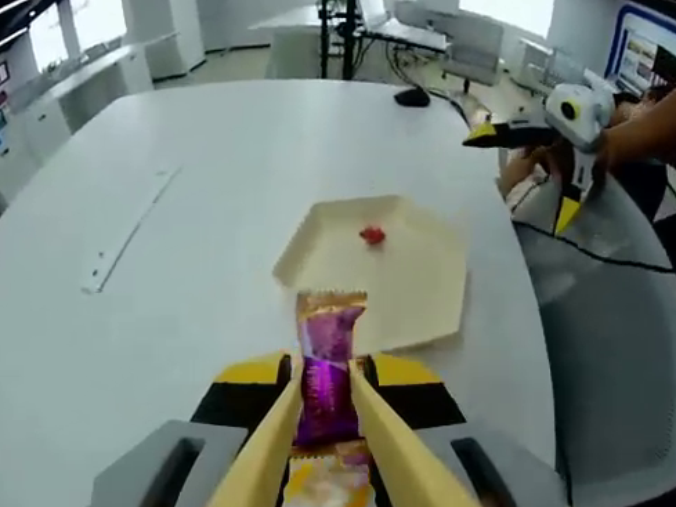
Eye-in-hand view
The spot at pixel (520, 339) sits 281 millimetres from the camera.
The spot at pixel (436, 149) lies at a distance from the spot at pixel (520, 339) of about 373 millimetres.
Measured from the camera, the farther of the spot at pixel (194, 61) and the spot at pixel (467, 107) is the spot at pixel (194, 61).
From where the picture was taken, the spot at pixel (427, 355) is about 276 millimetres away.
